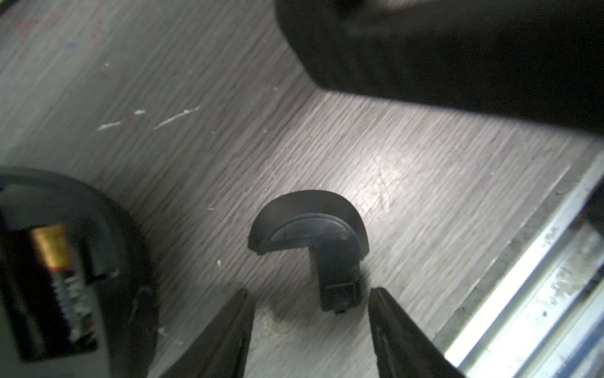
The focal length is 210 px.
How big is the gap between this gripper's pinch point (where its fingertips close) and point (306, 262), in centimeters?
1.6

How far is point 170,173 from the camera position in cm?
8.8

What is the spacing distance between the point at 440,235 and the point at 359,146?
5.7cm

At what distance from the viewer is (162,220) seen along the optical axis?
0.09 meters

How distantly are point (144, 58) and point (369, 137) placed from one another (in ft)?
0.32

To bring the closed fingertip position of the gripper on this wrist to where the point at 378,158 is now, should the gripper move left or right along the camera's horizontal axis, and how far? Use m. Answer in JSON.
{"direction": "right", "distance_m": 0.032}

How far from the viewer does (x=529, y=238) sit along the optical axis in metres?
0.11

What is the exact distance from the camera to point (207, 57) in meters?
0.09

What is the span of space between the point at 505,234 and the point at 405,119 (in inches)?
2.99

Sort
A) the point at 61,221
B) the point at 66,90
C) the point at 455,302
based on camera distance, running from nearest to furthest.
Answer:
the point at 61,221
the point at 66,90
the point at 455,302

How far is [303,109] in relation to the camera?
0.09 meters

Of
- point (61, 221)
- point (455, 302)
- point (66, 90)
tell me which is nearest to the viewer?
point (61, 221)

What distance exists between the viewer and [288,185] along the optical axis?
3.69 inches

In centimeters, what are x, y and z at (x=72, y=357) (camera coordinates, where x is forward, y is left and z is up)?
(6.5, 7.2, -5.0)

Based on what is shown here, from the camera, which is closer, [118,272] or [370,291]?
[118,272]

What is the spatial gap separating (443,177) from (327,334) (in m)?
0.09

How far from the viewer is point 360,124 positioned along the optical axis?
0.310 feet

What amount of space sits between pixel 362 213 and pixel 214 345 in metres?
0.07

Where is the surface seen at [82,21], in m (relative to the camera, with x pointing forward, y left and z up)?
(0.081, 0.087, 0.057)

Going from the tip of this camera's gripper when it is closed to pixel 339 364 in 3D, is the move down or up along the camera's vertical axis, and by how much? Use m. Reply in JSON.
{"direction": "down", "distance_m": 0.033}

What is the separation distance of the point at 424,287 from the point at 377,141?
7.1cm

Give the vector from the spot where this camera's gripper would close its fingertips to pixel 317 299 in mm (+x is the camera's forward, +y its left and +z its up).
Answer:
(4, -4, -2)

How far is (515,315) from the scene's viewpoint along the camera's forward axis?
10.9 centimetres

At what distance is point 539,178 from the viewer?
106 mm

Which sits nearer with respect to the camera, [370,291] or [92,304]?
[92,304]

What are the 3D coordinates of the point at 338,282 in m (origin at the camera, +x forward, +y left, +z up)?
(0.096, -0.014, -0.043)

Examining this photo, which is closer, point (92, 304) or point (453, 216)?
point (92, 304)
